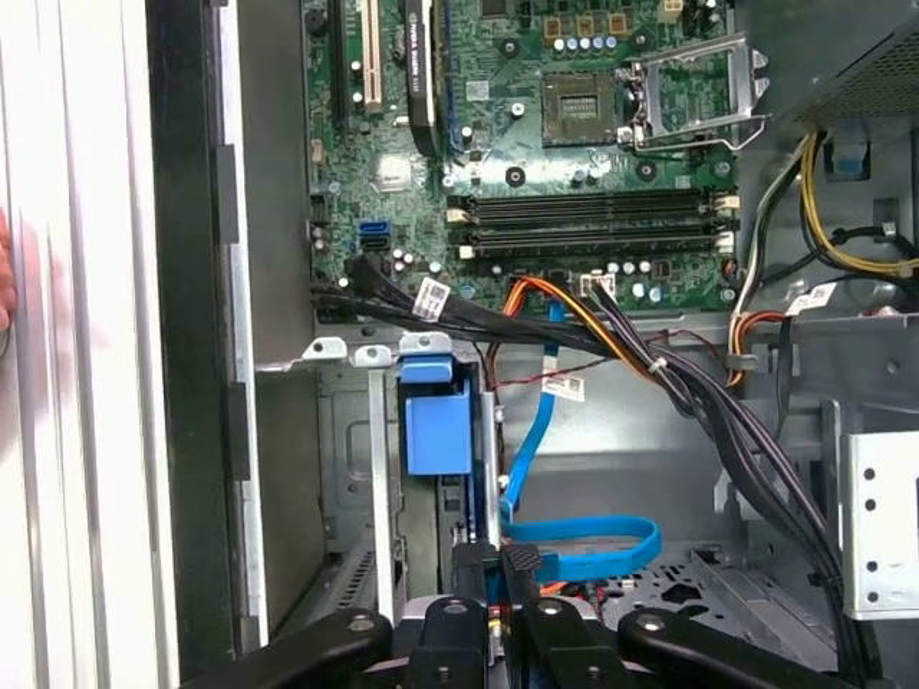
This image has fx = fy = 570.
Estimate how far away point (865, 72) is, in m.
0.242
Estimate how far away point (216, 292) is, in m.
0.180
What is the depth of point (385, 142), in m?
0.334
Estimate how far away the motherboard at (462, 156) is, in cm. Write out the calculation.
Real size ≈ 24.6 cm
Opposite edges: (308, 156), (733, 156)
Size in pixels = 733 - 308 = 425 px
Depth = focal length · real size / size in pixels = 570 · 24.6 / 425 = 33.0 cm
